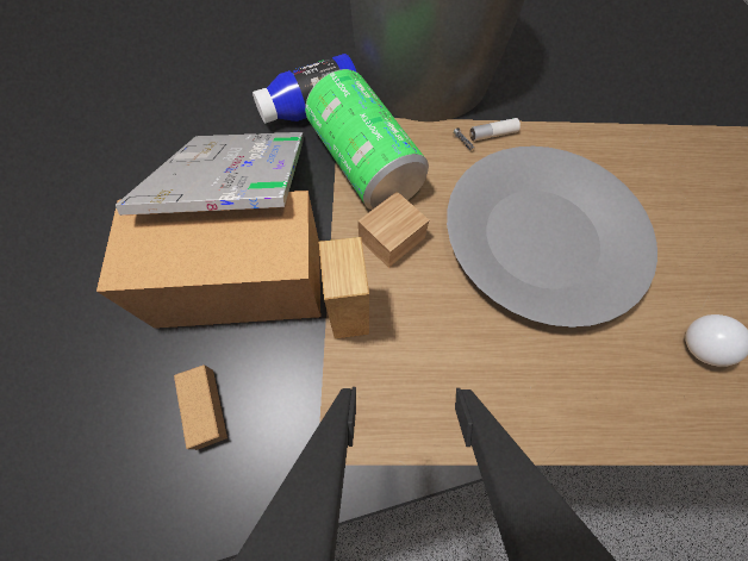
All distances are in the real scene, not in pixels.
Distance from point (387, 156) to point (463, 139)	125 millimeters
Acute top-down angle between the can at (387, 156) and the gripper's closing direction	60°
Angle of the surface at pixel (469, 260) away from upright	64°
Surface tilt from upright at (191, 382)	90°
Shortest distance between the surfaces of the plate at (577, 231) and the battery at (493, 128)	33 millimeters
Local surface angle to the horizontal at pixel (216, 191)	32°
